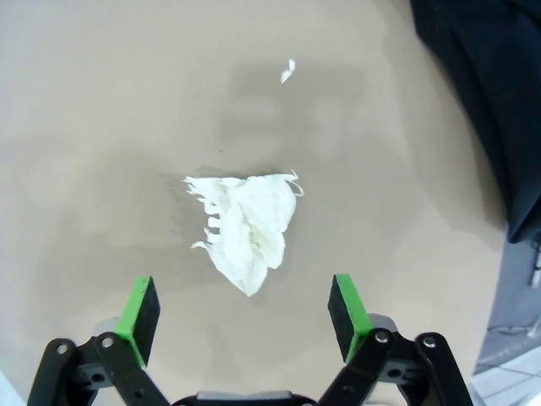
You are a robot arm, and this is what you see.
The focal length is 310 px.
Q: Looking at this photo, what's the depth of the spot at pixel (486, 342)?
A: The spot at pixel (486, 342) lies at roughly 138.9 cm from the camera.
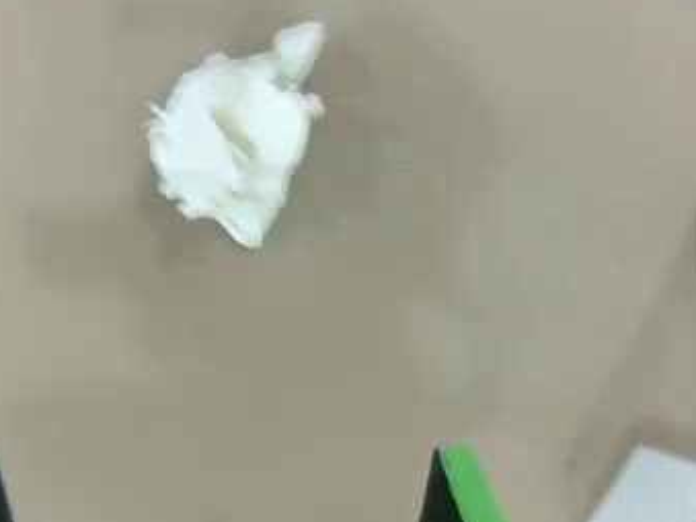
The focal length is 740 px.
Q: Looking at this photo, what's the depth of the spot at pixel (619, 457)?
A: The spot at pixel (619, 457) lies at roughly 31.9 cm from the camera.
